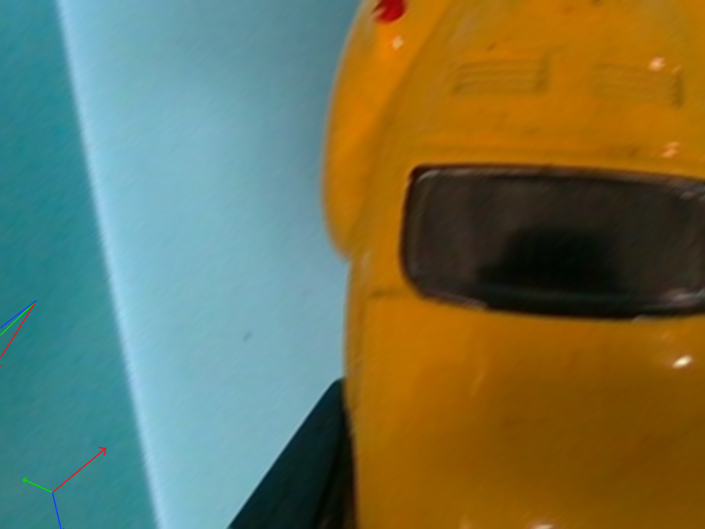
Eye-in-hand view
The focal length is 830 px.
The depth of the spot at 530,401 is 0.068 meters.
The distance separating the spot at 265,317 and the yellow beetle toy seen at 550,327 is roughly 0.086 meters.
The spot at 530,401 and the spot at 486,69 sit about 0.028 meters from each other.
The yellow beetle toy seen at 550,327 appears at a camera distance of 0.068 meters.
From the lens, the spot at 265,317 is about 0.148 meters away.
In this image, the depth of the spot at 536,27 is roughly 0.069 meters.
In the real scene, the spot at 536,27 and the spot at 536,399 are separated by 0.032 meters, point to point.
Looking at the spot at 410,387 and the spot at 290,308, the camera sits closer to the spot at 410,387.
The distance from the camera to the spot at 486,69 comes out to 0.069 meters.
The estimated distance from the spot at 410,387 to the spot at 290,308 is 0.077 meters.
